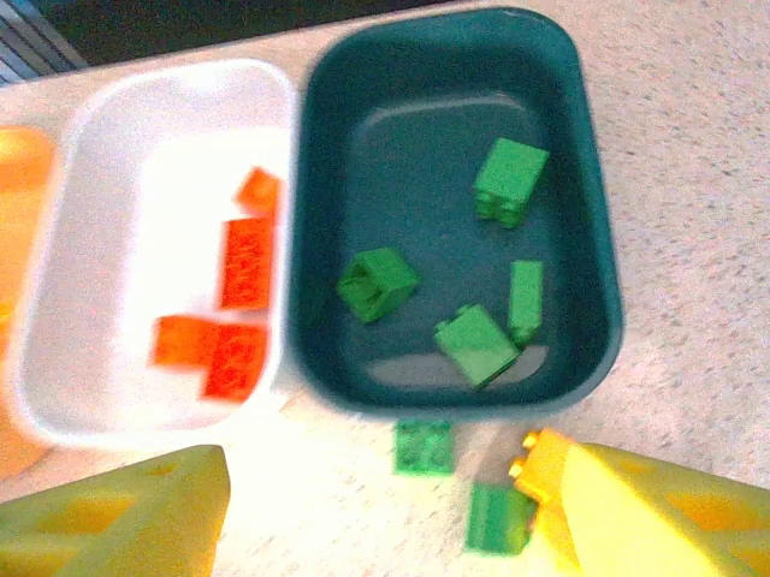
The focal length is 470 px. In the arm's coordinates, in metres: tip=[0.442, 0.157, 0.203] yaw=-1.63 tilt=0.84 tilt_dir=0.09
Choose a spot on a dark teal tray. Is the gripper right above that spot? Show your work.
Dark teal tray: at (421, 156)
Going straight down, the gripper lands at: (445, 473)
Offset right in the picture ≈ -0.006 m
Offset up in the picture ≈ 0.209 m
Picture right, in the arm's axes = (cos(yaw), sin(yaw)) = (cos(-1.63), sin(-1.63)) = (-0.059, -0.998)
Picture up, in the arm's axes = (-sin(yaw), cos(yaw)) = (0.998, -0.059)
Move = offset right × picture right + offset up × picture up = -0.006 × (-0.059, -0.998) + 0.209 × (0.998, -0.059) = (0.209, -0.006) m
New position = tip + move = (0.442, 0.157) + (0.209, -0.006) = (0.651, 0.151) m
Distance to move = √(0.209² + (-0.006)²) = 0.209 m
Lined up (within 0.02 m)? 0.209 ≥ 0.02, so no
